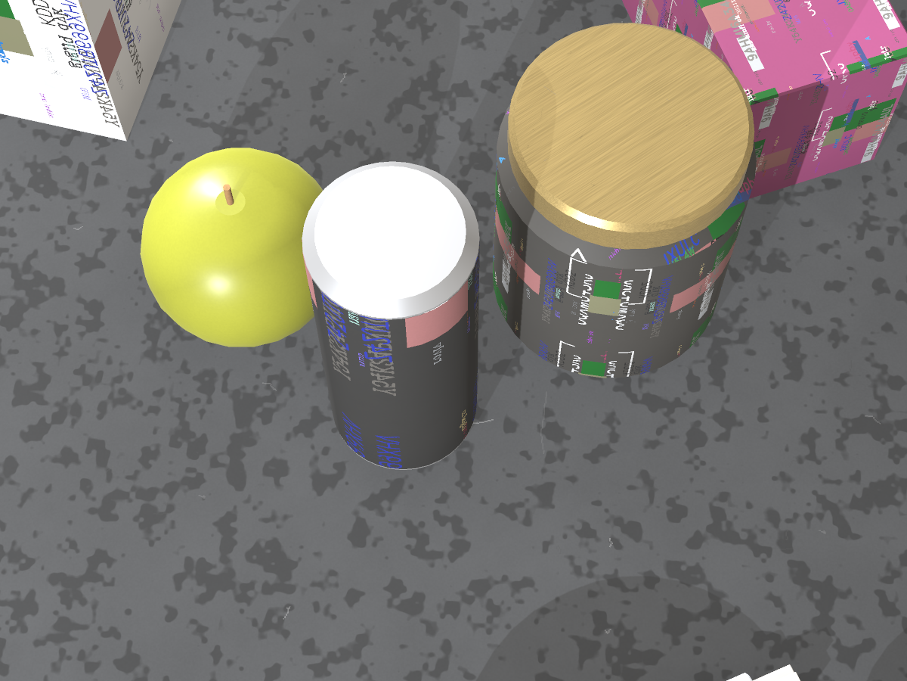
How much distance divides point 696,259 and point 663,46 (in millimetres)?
71

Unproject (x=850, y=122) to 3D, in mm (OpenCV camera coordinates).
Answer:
(148, -81, 627)

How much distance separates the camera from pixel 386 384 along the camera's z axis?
1.756ft

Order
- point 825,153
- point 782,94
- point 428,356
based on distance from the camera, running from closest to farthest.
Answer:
1. point 428,356
2. point 782,94
3. point 825,153

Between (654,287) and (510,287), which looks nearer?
(654,287)

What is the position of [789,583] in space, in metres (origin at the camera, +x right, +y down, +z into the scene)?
(0.118, 0.085, 0.591)

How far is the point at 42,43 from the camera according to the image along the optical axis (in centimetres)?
61.6

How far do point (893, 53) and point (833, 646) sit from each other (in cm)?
20.9

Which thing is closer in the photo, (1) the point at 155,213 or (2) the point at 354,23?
(1) the point at 155,213

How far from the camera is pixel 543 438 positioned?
615mm

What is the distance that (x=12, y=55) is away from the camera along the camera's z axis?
2.066 ft

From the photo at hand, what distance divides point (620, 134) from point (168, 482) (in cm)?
20.8

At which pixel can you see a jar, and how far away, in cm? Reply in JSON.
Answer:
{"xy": [619, 197], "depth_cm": 52.7}

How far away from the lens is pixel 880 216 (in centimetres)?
65.3

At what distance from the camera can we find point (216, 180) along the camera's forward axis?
0.586 meters

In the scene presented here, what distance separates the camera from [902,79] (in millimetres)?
610

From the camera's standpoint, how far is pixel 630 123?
0.539 meters

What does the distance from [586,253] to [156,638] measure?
0.661 ft
